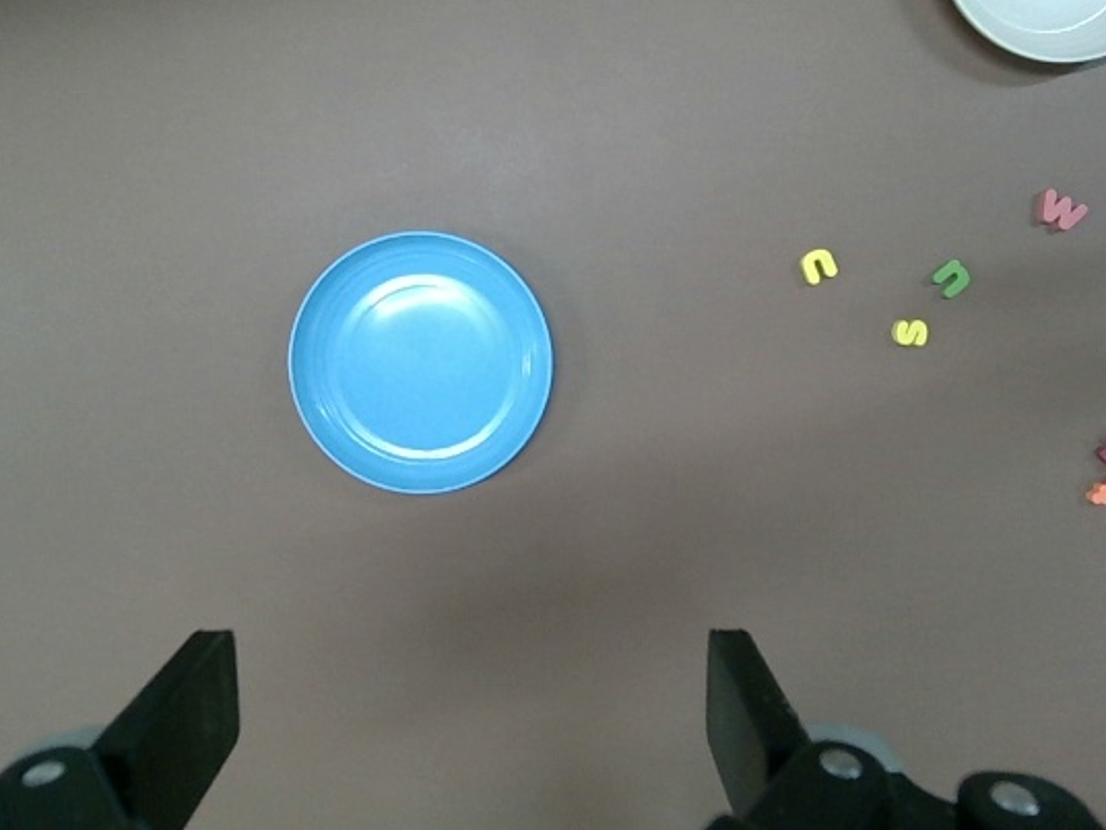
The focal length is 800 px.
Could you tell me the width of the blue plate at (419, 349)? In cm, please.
Maybe 19.7 centimetres.

